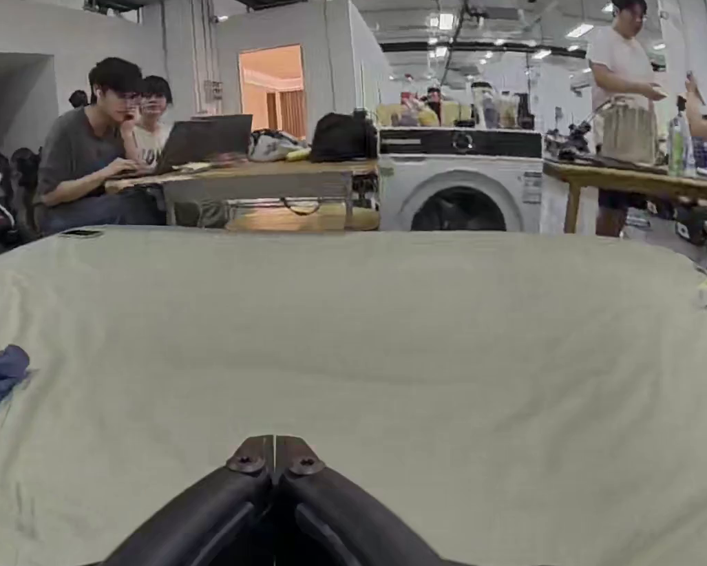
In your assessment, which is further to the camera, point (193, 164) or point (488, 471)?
point (193, 164)

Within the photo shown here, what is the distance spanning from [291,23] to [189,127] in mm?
5372

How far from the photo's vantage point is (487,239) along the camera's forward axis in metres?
0.955

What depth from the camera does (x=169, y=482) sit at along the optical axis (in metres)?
0.264

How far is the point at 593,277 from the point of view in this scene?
696 millimetres

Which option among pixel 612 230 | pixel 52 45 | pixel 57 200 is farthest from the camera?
pixel 52 45

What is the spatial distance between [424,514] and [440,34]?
8657mm

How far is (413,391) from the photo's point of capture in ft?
1.293

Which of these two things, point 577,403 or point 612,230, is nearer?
point 577,403

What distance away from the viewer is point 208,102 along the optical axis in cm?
550.6

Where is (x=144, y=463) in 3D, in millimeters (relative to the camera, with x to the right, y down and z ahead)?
(-171, 158, 278)

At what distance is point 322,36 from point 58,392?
6.383 metres

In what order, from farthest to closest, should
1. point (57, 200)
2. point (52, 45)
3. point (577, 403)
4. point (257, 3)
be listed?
point (257, 3), point (52, 45), point (57, 200), point (577, 403)

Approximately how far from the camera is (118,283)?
657 mm

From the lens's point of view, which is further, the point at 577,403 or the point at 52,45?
the point at 52,45

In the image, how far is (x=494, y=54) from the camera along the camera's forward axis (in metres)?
7.076

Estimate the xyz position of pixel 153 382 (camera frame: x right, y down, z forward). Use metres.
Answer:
(-0.217, 0.113, 0.384)

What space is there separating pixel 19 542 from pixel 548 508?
0.399 meters

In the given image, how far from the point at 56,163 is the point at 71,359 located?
4.013ft

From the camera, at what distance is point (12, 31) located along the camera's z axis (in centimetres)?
265.7

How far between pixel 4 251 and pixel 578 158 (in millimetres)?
3396

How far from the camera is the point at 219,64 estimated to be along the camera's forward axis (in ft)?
18.147

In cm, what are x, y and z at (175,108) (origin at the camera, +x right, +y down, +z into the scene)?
(-273.1, -280.6, 535.3)
